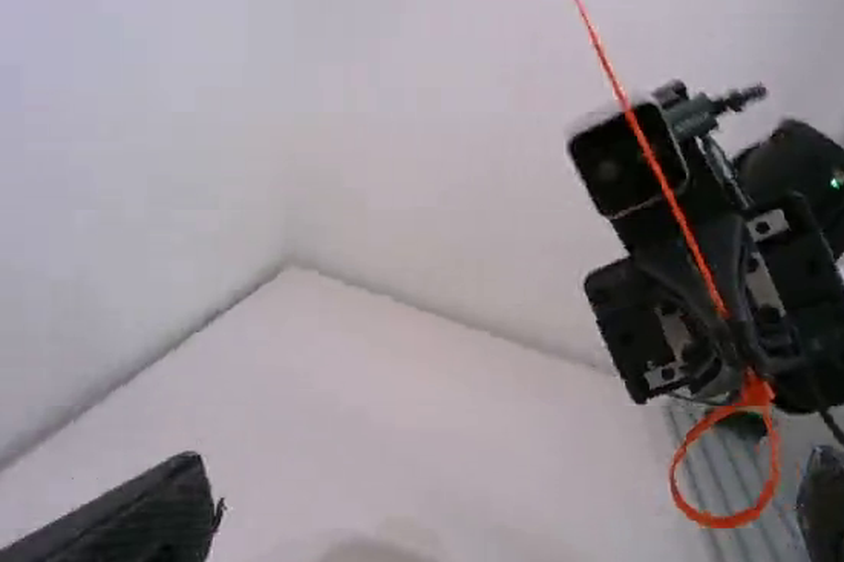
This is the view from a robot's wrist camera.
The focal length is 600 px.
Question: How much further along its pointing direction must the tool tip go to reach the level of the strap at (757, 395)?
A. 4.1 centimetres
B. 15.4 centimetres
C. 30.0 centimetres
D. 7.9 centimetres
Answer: D

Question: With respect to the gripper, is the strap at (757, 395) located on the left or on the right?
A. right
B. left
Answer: A

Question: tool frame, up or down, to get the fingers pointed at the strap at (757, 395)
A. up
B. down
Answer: B

